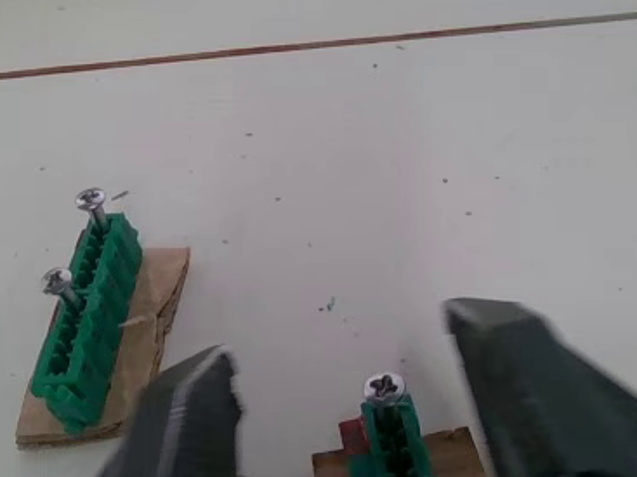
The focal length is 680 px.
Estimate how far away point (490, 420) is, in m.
0.082
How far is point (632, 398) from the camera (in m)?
0.070
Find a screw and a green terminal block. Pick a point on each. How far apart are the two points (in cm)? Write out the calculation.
Screw: pixel (91, 202), depth ~ 13.9 cm
Green terminal block: pixel (75, 363), depth ~ 12.5 cm
Offset in the image plane ~ 3.2 cm
Depth offset = 13.9 - 12.5 = 1.4 cm
Straight-line distance = sqrt(offset in the image plane**2 + depth offset**2) = sqrt(3.2**2 + 1.4**2) = 3.5 cm
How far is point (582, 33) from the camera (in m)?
0.171
